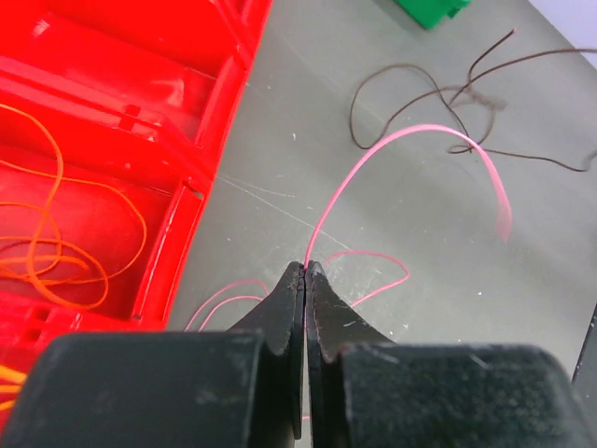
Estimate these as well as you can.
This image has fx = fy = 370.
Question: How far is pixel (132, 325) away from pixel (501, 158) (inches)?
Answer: 16.6in

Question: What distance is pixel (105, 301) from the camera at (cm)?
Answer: 25.1cm

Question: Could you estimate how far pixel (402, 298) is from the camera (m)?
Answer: 0.332m

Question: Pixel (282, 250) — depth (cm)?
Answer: 30.7cm

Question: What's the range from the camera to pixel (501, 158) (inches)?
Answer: 16.9in

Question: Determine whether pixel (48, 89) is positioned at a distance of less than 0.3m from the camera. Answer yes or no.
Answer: yes

